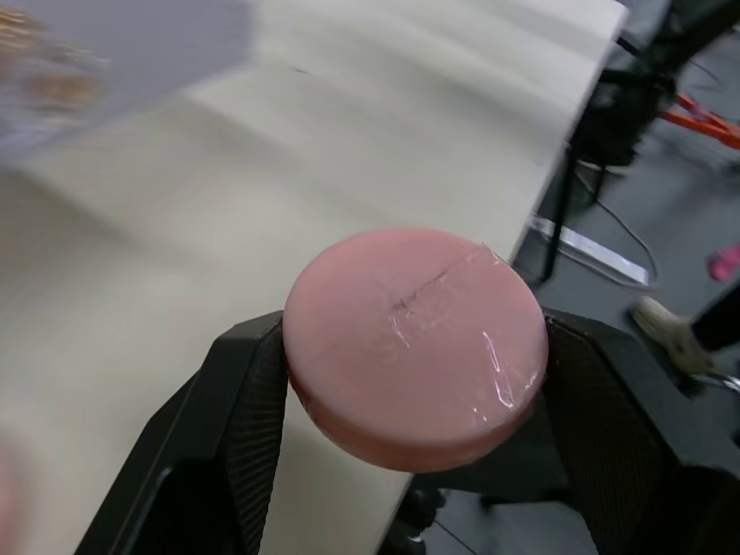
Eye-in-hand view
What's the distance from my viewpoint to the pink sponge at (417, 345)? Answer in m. 0.086 m.
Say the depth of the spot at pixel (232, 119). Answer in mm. 241 mm.
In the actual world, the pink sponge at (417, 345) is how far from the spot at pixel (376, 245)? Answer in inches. 1.1 in.
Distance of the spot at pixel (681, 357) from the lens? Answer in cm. 107.8 cm.
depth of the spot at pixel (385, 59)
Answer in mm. 330 mm.
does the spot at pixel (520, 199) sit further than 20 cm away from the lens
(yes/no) Yes.
